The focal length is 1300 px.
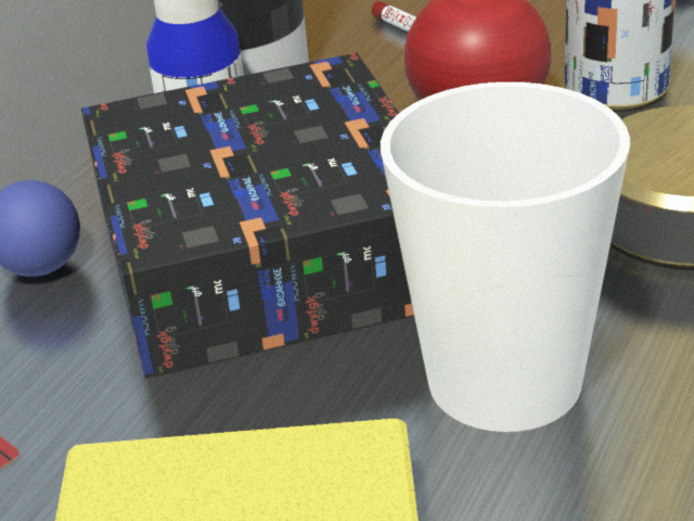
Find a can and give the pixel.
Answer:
(691, 187)

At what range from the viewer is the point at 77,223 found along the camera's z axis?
57.5 cm

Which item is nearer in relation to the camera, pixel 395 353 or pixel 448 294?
pixel 448 294

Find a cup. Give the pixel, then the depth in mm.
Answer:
[508, 257], 423 mm

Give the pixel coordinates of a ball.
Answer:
(30, 228)

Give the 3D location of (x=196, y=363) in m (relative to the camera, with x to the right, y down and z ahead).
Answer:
(-0.060, 0.041, 0.521)

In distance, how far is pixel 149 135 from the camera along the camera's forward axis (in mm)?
575

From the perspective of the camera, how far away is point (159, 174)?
547mm

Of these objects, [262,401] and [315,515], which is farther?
[262,401]

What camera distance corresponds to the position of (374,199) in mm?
518

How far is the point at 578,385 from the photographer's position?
1.587 ft

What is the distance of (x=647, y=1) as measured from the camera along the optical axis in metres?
0.631

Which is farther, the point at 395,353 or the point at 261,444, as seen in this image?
the point at 395,353

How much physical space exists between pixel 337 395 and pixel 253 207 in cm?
8.2

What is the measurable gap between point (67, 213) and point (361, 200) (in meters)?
0.138

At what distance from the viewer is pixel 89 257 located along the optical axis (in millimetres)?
593

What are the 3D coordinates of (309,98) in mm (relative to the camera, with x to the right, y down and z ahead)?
(-17, -74, 592)

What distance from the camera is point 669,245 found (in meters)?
0.545

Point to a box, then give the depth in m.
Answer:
(249,211), 0.518 m

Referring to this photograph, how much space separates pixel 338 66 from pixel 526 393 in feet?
0.706

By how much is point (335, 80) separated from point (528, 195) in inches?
5.79
